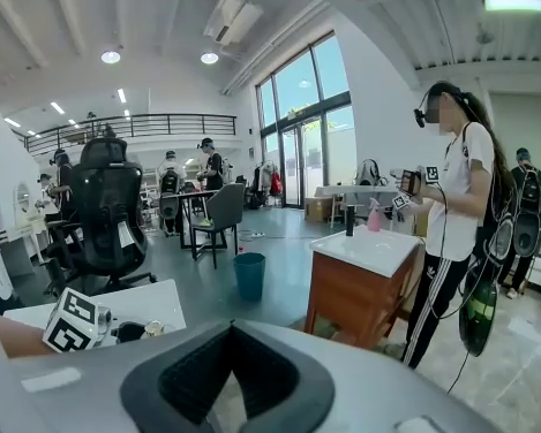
### Which object lies further away from the lens, the point at (227, 130) or the point at (293, 267)?
point at (227, 130)

### In this picture, how far from the camera is the point at (88, 131)? I need it in m. Roughly is fine. Number only.
3.2

### Camera-wise, the point at (330, 101) or the point at (363, 204), which is closer?
point at (363, 204)

### Judging from the image, how far is the point at (278, 205) from the point at (175, 89)? I need it in m. Roughly is fine. Number only.
5.1

